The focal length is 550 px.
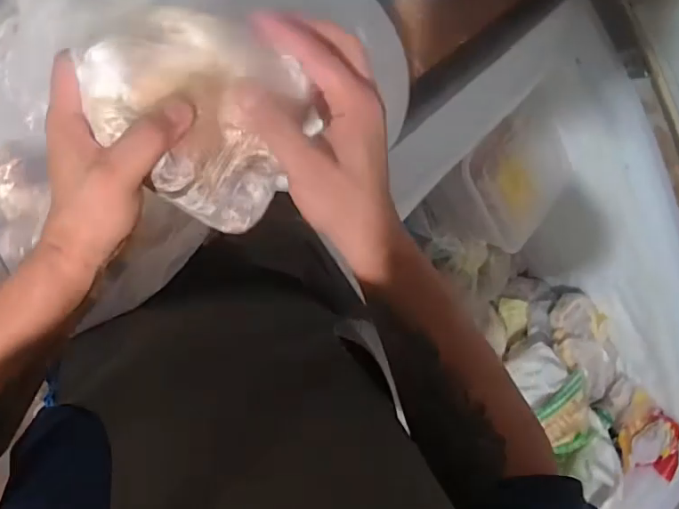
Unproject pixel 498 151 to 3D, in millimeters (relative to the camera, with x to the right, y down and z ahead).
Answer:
(272, -169, 886)

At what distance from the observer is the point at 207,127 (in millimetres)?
307

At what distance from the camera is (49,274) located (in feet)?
0.95

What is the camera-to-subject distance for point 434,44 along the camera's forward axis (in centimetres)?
73.4

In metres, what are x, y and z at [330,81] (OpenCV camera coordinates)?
(-0.001, -0.105, 0.328)

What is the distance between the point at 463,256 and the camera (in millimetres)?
1193

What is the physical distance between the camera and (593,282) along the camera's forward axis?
48.42 inches

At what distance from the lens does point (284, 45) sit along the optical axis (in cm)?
32.6

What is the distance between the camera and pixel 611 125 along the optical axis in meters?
0.89

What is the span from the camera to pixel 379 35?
0.59 m

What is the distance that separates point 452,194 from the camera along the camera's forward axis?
89.4cm

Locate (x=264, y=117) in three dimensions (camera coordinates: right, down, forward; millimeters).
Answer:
(-40, -79, 308)
